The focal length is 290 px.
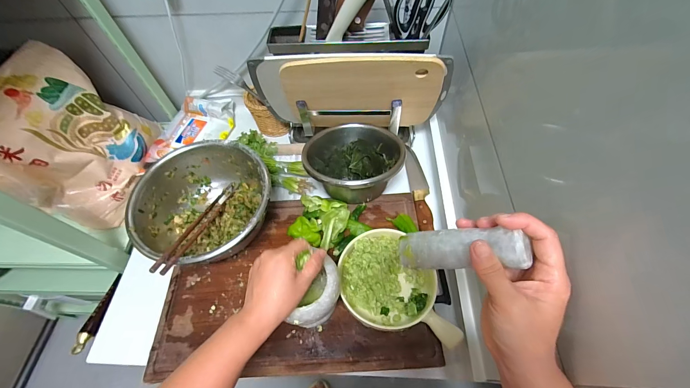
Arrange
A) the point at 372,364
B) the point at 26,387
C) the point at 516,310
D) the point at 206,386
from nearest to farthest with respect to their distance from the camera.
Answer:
the point at 516,310 < the point at 206,386 < the point at 372,364 < the point at 26,387

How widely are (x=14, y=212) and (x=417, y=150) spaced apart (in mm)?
715

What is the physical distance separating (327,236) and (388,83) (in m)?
0.290

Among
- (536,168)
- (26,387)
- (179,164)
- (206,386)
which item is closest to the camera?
(206,386)

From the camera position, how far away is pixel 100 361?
1.682 feet

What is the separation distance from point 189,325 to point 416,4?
2.073 ft

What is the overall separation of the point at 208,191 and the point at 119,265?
0.731 ft

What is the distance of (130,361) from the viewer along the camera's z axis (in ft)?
1.814

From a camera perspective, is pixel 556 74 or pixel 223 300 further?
pixel 556 74

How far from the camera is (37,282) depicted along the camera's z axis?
100.3cm

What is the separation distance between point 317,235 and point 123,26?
0.610 m

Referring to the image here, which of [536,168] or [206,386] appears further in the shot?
[536,168]

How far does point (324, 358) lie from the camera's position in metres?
0.443

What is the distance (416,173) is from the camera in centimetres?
64.3

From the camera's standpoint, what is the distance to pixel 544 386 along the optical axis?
22.0 centimetres

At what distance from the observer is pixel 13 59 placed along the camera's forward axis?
20.51 inches

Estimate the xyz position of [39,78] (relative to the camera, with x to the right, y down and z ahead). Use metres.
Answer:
(-0.552, -0.210, 0.528)

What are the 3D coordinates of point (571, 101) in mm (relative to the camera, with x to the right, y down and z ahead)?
(457, -187, 589)

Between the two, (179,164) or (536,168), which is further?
(536,168)

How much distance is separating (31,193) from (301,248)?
53.0cm

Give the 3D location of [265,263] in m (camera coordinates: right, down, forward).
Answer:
(-0.094, 0.082, 0.346)

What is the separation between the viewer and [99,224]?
0.605 metres

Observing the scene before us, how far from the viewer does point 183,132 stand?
0.721 m
